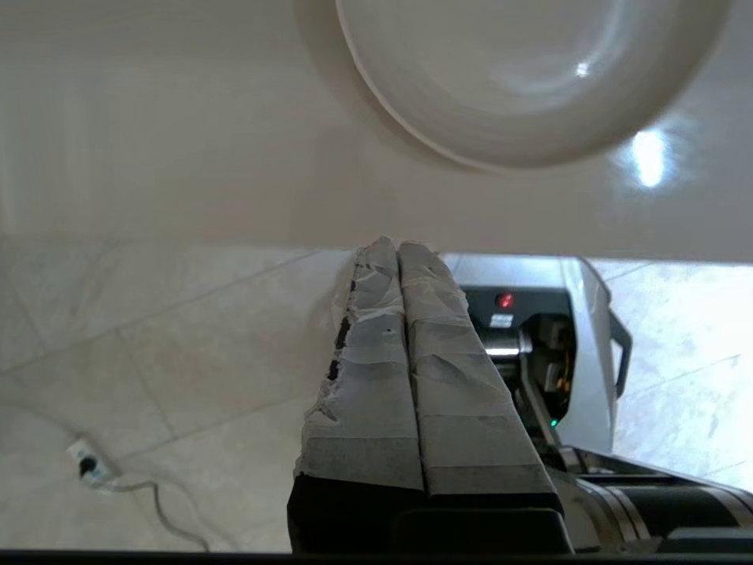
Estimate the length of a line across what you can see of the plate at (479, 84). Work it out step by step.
Actual size: about 16.4 cm
Endpoints: (366, 84), (687, 84)
Size in pixels = 687 - 366 = 321 px
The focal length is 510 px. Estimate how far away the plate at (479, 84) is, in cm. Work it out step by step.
Distance = focal length * actual size / size in pixels = 510 * 16.4 / 321 = 26.1 cm
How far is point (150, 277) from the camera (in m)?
1.241
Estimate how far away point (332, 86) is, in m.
0.276
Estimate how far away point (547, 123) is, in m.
0.285
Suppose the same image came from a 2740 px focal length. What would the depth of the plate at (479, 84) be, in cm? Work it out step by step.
Distance = focal length * actual size / size in pixels = 2740 * 16.4 / 321 = 140.0 cm
